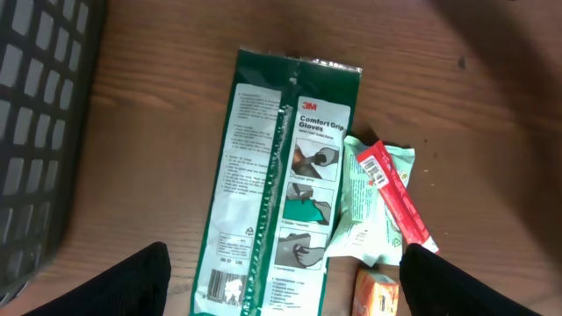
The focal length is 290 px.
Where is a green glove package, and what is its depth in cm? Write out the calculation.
Pixel: (281, 175)
Endpoints: (214, 181), (338, 201)
Apparent size = sqrt((338 - 214)^2 + (201 - 181)^2) = 126 px
Real size ≈ 13.2 cm
Distance = focal length * real size / apparent size = 290 * 13.2 / 126 = 30.4 cm
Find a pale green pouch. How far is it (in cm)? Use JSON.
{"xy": [373, 206], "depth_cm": 28.8}
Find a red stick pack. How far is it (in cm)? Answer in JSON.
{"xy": [396, 197], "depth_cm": 29.3}
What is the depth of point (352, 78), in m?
0.323
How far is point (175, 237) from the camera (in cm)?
29.8
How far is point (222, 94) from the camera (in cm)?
31.5
